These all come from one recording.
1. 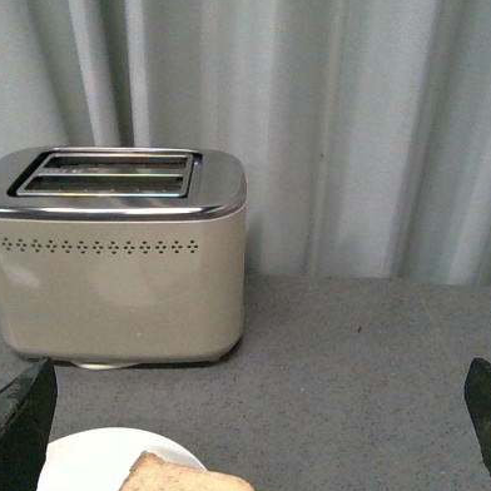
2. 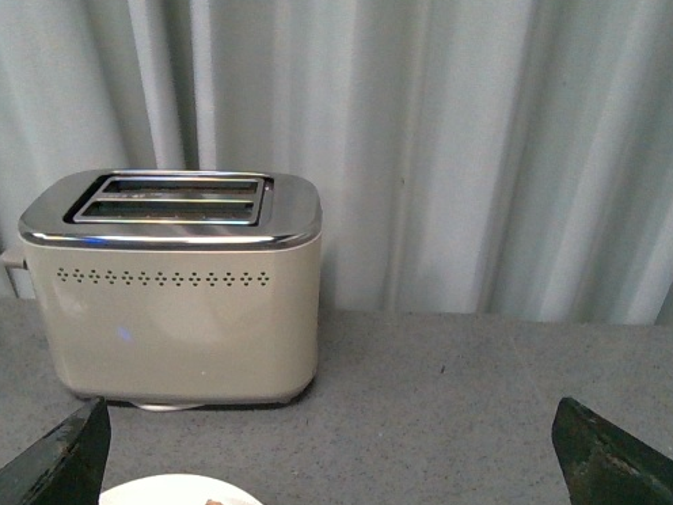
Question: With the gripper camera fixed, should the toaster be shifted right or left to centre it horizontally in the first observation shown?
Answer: right

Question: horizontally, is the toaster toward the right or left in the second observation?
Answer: left

